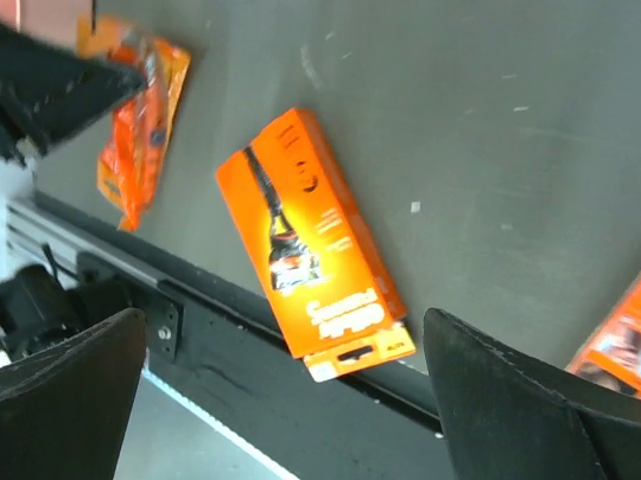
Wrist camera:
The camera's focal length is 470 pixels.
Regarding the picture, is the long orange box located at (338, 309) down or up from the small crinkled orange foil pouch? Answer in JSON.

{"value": "down"}

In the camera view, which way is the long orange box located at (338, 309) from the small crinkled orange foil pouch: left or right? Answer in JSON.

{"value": "right"}

